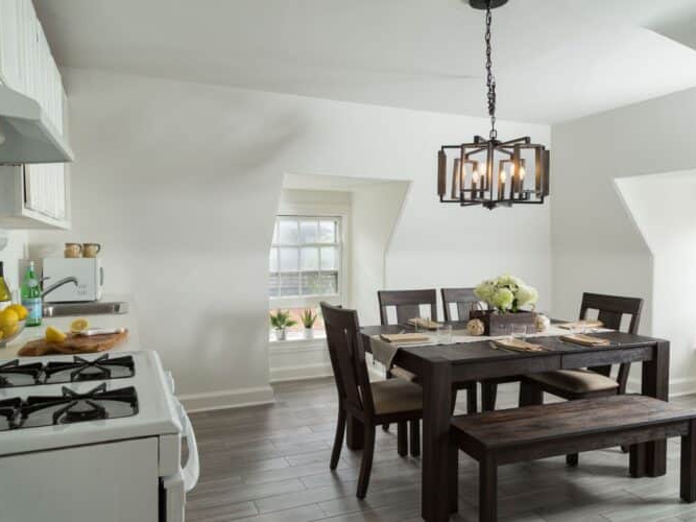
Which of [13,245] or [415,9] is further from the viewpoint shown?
[13,245]

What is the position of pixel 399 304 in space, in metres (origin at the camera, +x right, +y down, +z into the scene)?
(0.37, 0.31, 3.75)

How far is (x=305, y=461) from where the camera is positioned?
121 inches

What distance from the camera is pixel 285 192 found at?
16.5 ft

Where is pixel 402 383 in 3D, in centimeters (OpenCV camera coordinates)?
(31, 71, 300)

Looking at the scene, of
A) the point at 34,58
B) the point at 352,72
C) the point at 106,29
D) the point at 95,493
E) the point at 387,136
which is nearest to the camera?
the point at 95,493

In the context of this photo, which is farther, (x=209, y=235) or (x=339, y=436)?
(x=209, y=235)

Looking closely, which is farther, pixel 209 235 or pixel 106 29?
pixel 209 235

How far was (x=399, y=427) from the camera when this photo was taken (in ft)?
10.4

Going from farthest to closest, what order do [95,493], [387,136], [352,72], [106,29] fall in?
1. [387,136]
2. [352,72]
3. [106,29]
4. [95,493]

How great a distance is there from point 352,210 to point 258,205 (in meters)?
1.46

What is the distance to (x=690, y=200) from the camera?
15.1ft

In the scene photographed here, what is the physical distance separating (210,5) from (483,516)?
2709 mm

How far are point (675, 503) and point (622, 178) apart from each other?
2725 mm

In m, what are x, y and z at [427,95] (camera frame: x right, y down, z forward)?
(0.62, -1.30, 4.06)

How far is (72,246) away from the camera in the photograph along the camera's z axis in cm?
327

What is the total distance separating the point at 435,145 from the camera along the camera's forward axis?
4.65 meters

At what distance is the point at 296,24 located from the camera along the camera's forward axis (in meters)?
2.79

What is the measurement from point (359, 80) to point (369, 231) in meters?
1.70

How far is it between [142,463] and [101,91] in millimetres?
3183

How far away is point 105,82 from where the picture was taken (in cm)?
363

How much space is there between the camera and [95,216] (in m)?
3.68

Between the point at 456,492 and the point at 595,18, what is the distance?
248 centimetres
